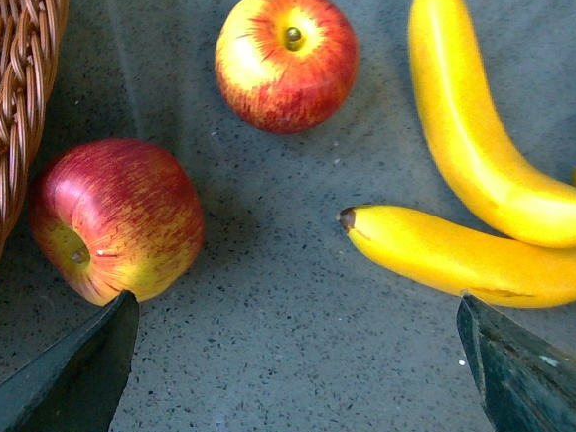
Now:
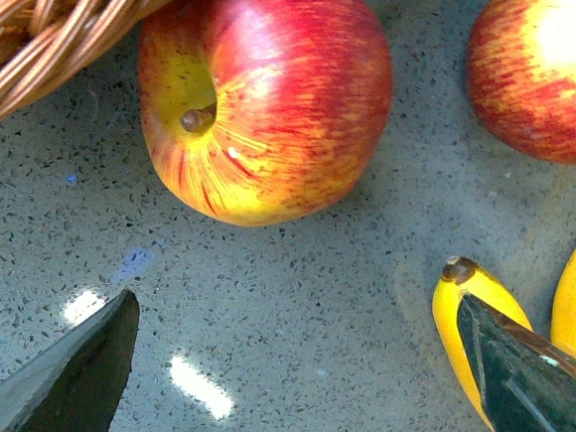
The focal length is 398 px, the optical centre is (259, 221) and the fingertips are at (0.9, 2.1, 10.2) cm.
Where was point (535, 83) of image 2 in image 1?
[255, 98]
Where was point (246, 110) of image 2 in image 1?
[87, 227]
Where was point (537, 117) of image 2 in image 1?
[275, 110]
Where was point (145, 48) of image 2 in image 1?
[38, 242]
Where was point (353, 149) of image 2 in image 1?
[160, 203]
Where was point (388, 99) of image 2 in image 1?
[172, 167]
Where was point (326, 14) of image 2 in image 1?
[93, 160]
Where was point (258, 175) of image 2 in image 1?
[120, 252]
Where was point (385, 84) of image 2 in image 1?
[159, 163]
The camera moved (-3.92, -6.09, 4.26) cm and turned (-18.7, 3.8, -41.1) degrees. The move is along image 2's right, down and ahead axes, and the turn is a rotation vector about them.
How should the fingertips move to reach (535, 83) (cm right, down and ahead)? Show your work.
Match in image 1: (255, 98)
Lens distortion: small
Without the rotation = (255, 98) rotated by (18.7, -3.8, 41.1) degrees = (373, -28)
Shift in x = 373 − 535 = -162 px
Pixels from centre = 373 − 259 = 114 px
Depth = (focal length × move right − pixels from centre × move ahead) ÷ shift = (398 × (-3.92) − 114 × 4.26) ÷ (-162) = (-1560.16 − 485.64) ÷ (-162) = -2045.8 ÷ (-162) = 12.6 cm
Right of the camera ≈ 8.9 cm
Down from the camera ≈ -4.5 cm
Offset = (right, down, depth) − fingertips = (8.9, -4.5, 12.6) − (0.9, 2.1, 10.2) = (8.0, -6.6, 2.4) cm
Between the fingers? no
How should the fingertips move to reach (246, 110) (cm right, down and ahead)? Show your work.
Match in image 1: (87, 227)
Lens distortion: small
Without the rotation = (87, 227) rotated by (18.7, -3.8, 41.1) degrees = (130, -42)
Shift in y = -42 − 110 = -152 px
Pixels from centre = -42 − 221 = -263 px
Depth = (focal length × move down − pixels from centre × move ahead) ÷ shift = (398 × (-6.09) − (-263) × 4.26) ÷ (-152) = (-2423.82 − (-1120.38)) ÷ (-152) = -1303.44 ÷ (-152) = 8.6 cm
Right of the camera = (x − centre x) × depth ÷ focal length = (246 − 259) × 8.6 ÷ 398 = -0.3 cm
Down from the camera = (y − centre y) × depth ÷ focal length = (110 − 221) × 8.6 ÷ 398 = -2.4 cm
Offset = (right, down, depth) − fingertips = (-0.3, -2.4, 8.6) − (0.9, 2.1, 10.2) = (-1.2, -4.5, -1.6) cm
Between the fingers? no
